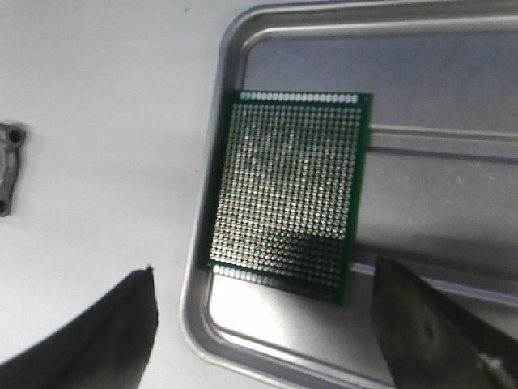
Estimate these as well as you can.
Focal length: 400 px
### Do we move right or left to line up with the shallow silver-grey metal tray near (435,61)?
Hmm, right.

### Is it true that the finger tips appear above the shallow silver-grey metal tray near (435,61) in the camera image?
No.

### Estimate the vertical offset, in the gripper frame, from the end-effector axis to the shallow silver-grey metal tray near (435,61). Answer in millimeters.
The gripper should go 62 mm up.

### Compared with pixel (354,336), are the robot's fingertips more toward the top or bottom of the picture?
The robot's fingertips are closer to the top edge than pixel (354,336).

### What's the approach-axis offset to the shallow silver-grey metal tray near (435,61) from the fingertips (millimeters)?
Roughly 56 mm ahead of the tips.

